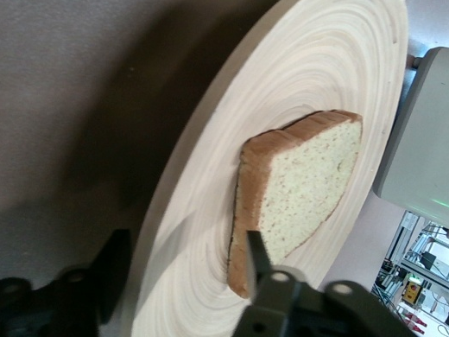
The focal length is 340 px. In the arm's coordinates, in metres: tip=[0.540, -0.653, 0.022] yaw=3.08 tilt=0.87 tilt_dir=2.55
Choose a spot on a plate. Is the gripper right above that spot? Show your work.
Plate: pixel (327, 49)
Going straight down, the gripper lands at: (182, 256)
Gap right in the picture ~ 0.125 m
Gap up in the picture ~ 0.080 m
Picture right, in the arm's axes = (cos(yaw), sin(yaw)) = (cos(3.08), sin(3.08)) = (-0.998, 0.062)
Picture up, in the arm's axes = (-sin(yaw), cos(yaw)) = (-0.062, -0.998)
Move = gap right * picture right + gap up * picture up = 0.125 * (-0.998, 0.062) + 0.080 * (-0.062, -0.998) = (-0.130, -0.072) m
Target = tip + move = (0.540, -0.653) + (-0.130, -0.072) = (0.410, -0.725) m
Length of the move = sqrt((-0.130)**2 + (-0.072)**2) = 0.149 m
Lined up (within 0.02 m)? 0.149 >= 0.02, so no
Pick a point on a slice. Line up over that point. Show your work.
Slice: pixel (296, 168)
Going straight down, the gripper lands at: (182, 256)
Gap right in the picture ~ 0.086 m
Gap up in the picture ~ 0.015 m
Picture right, in the arm's axes = (cos(yaw), sin(yaw)) = (cos(3.08), sin(3.08)) = (-0.998, 0.062)
Picture up, in the arm's axes = (-sin(yaw), cos(yaw)) = (-0.062, -0.998)
Move = gap right * picture right + gap up * picture up = 0.086 * (-0.998, 0.062) + 0.015 * (-0.062, -0.998) = (-0.087, -0.010) m
Target = tip + move = (0.540, -0.653) + (-0.087, -0.010) = (0.453, -0.663) m
Length of the move = sqrt((-0.087)**2 + (-0.010)**2) = 0.088 m
Already lined up (within 0.02 m)? 0.088 >= 0.02, so no
